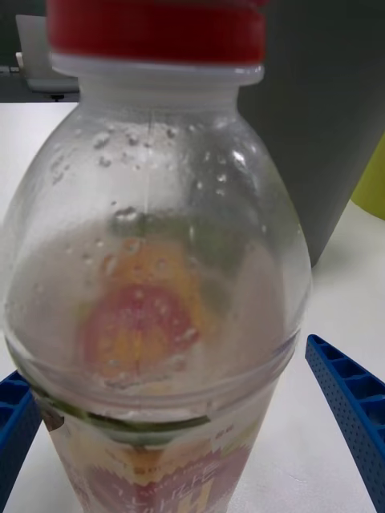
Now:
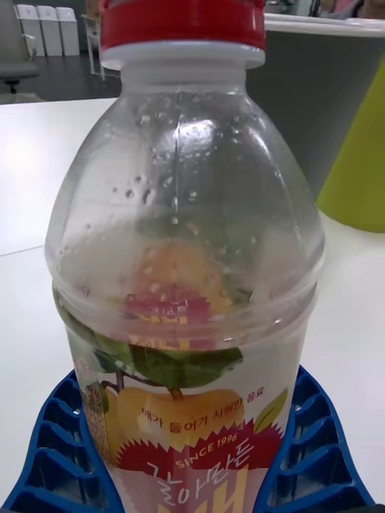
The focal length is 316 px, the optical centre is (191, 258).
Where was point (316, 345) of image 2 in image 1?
[356, 332]
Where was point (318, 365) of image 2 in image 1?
[359, 352]
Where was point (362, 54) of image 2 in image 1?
out of view
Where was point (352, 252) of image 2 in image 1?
out of view
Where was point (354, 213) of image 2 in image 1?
out of view
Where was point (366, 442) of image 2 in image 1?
out of view
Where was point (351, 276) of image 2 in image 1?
out of view
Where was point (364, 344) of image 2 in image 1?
out of view
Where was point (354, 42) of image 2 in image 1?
out of view
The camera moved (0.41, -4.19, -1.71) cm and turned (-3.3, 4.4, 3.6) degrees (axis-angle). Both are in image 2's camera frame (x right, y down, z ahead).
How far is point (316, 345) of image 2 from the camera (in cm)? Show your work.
Same point in image 1: (356, 332)
Lens distortion: small
With the camera's turn undone = (356, 332) rotated by (3.3, -4.4, -3.6) degrees = (328, 302)
Parallax in y = 302 - 345 = -43 px
Pixels from centre = 302 - 258 = 44 px
Depth = (focal length * move down - pixels from centre * move ahead) / parallax = (316 * (-4.19) - 44 * (-1.71)) / (-43) = (-1324.04 - (-75.24)) / (-43) = -1248.8 / (-43) = 29.0 cm
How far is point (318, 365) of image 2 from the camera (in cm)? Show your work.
Same point in image 1: (359, 352)
Lens distortion: small
With the camera's turn undone = (359, 352) rotated by (3.3, -4.4, -3.6) degrees = (332, 320)
Parallax in y = 320 - 365 = -45 px
Pixels from centre = 320 - 258 = 62 px
Depth = (focal length * move down - pixels from centre * move ahead) / parallax = (316 * (-4.19) - 62 * (-1.71)) / (-45) = (-1324.04 - (-106.02)) / (-45) = -1218.02 / (-45) = 27.1 cm
